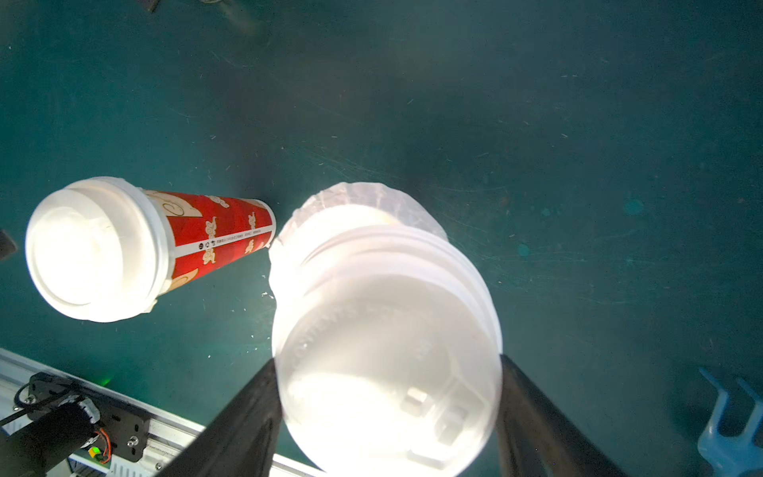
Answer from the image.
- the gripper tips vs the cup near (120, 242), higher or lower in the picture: lower
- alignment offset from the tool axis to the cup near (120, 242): 15.7 cm left, then 0.8 cm up
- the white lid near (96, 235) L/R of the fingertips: left
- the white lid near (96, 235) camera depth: 16.3 cm
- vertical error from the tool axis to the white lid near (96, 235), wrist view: 0.9 cm up
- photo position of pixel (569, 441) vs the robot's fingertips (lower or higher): lower
